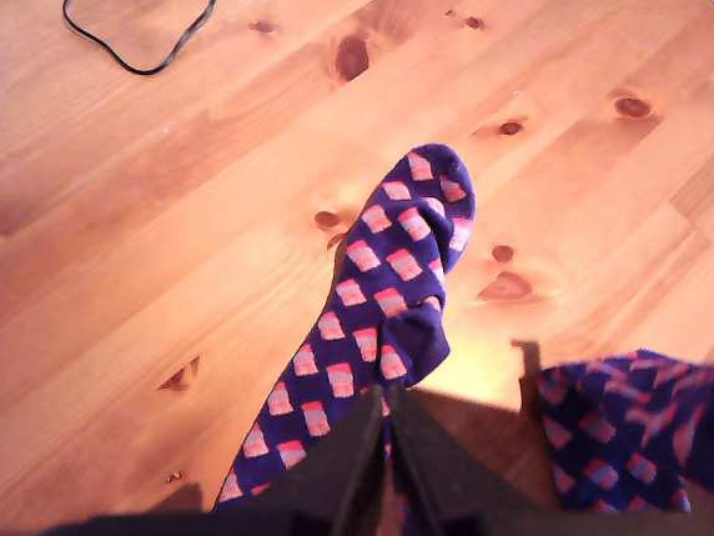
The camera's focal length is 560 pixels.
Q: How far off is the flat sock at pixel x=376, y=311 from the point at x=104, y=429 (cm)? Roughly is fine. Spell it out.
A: eighteen centimetres
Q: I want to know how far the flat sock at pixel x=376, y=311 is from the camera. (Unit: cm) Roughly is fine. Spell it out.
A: thirty-six centimetres
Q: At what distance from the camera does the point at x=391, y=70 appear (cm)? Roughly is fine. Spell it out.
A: forty-five centimetres
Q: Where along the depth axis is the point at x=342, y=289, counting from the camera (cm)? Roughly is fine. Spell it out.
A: thirty-seven centimetres
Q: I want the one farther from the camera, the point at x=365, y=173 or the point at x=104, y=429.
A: the point at x=365, y=173
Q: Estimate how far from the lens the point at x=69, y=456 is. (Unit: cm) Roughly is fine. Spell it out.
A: thirty-four centimetres
